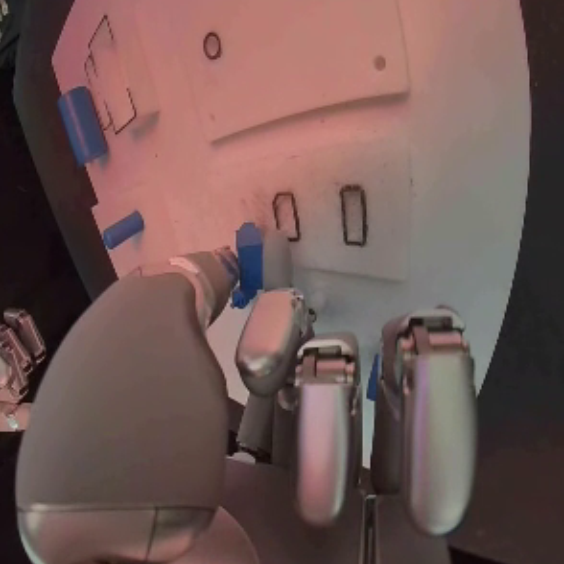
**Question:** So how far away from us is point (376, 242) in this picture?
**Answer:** approx. 124 millimeters

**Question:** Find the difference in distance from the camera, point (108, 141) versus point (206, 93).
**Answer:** approx. 71 millimeters

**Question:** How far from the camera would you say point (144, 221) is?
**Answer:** approx. 210 millimeters

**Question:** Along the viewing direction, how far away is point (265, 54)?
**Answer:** approx. 108 millimeters

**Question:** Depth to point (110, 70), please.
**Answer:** approx. 142 millimeters

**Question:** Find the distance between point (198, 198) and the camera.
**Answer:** approx. 177 millimeters

